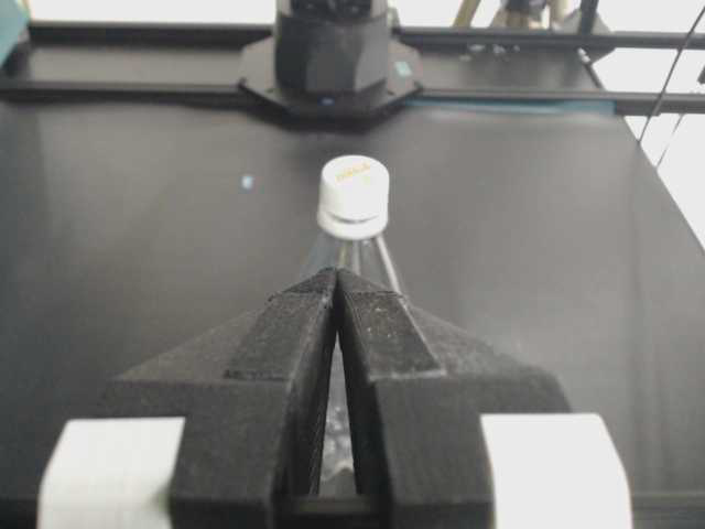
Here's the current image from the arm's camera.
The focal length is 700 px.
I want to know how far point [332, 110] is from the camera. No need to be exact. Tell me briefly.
650 millimetres.

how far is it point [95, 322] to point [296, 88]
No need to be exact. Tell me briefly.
Best guess: 316 millimetres.

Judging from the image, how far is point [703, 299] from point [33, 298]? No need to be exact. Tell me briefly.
About 459 millimetres apart.

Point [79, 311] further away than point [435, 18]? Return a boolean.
False

